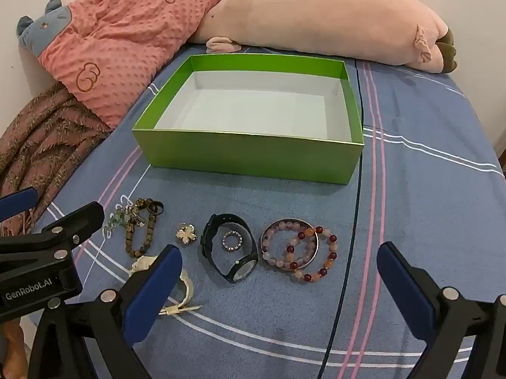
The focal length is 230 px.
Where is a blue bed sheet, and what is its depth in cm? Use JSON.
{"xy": [426, 187], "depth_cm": 29.0}
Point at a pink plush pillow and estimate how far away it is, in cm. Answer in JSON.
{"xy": [325, 13], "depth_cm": 41.7}
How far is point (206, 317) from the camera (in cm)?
19.1
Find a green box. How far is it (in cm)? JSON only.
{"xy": [245, 114], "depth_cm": 36.4}
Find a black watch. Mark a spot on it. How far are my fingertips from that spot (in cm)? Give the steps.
Where the fingertips would meet: pixel (282, 243), depth: about 12.9 cm
Black watch: pixel (243, 267), depth: about 22.2 cm
Ahead = object depth - fingertip depth = 22.2 - 12.9 = 9.3 cm
Right of the fingertips: about -3.9 cm
Down from the fingertips: about 5.3 cm
Straight-line distance = sqrt(ahead^2 + right^2 + down^2) = sqrt(9.3^2 + (-3.9)^2 + 5.3^2) = 11.4 cm
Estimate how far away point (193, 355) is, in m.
0.17
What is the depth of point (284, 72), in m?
0.37
